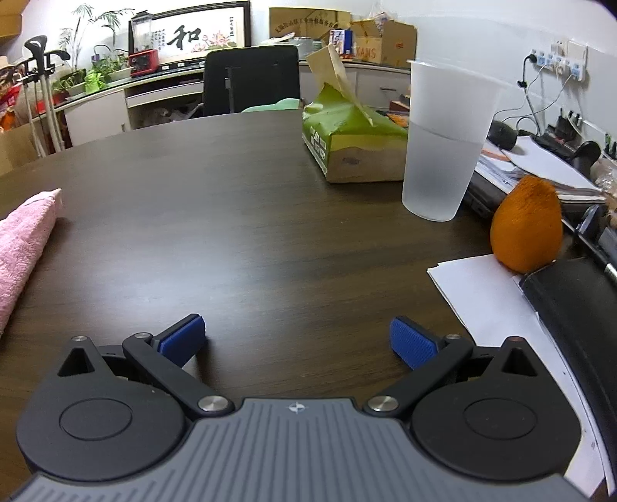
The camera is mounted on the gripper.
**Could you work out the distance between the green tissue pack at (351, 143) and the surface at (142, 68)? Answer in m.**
Approx. 1.764 m.

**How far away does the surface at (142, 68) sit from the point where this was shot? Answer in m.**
Approx. 1.286 m.

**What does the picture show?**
A gripper reaches over a dark wooden table holding a translucent cup, a green package, an orange fruit, a pink cloth and papers, with a cluttered office behind.

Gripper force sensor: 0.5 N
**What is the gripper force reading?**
The gripper force sensor reads 0.5 N.

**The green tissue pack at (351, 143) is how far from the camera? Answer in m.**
Approx. 0.265 m.

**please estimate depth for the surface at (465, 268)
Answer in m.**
Approx. 0.194 m.

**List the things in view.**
Table, cup, green package, orange fruit, pink cloth, papers, chair, plants, boxes, framed calligraphy

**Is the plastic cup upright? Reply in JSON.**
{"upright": true}

